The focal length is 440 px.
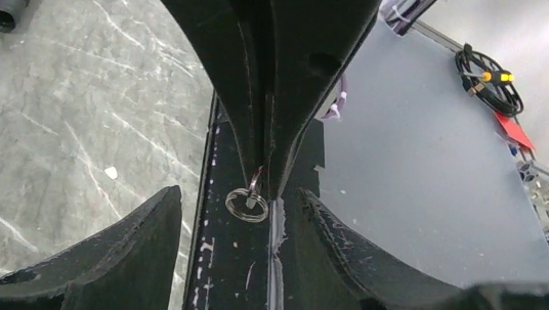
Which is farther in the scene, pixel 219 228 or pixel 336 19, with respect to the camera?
pixel 219 228

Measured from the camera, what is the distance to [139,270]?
0.266 feet

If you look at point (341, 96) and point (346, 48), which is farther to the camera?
point (341, 96)

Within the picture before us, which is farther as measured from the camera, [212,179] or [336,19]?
[212,179]

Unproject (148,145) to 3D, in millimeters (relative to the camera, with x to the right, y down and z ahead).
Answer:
(-108, -8, 371)

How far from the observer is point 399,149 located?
1.844 ft

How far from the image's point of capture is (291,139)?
132 mm

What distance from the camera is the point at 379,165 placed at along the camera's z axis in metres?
0.522

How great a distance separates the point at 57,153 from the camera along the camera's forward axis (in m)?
0.324

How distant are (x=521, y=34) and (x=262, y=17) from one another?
1.084 metres

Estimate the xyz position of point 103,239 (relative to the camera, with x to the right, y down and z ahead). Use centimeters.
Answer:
(-3.8, 1.9, 9.7)

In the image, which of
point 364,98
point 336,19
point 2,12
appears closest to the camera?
point 336,19

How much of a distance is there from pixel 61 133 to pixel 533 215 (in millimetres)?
631

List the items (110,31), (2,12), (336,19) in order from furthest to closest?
(110,31) → (2,12) → (336,19)

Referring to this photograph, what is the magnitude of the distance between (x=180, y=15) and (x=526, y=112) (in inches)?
51.61

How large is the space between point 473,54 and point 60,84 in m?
0.751

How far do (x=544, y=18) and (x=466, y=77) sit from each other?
356 mm

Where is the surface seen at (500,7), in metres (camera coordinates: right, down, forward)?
(0.476, -0.312, 0.942)

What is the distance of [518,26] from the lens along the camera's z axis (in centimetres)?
98.1

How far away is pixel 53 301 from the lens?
0.056 m

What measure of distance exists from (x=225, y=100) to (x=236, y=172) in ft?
0.922

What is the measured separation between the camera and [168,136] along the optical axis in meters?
0.388

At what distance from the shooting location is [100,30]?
414 millimetres
